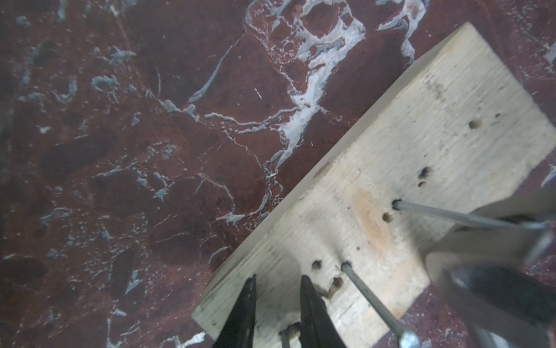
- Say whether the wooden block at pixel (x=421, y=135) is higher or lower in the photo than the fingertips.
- higher
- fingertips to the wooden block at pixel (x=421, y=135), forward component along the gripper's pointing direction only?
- 3.6 cm
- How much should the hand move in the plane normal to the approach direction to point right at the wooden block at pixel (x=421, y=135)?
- right 7.4 cm; up 5.9 cm
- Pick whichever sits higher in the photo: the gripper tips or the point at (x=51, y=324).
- the gripper tips
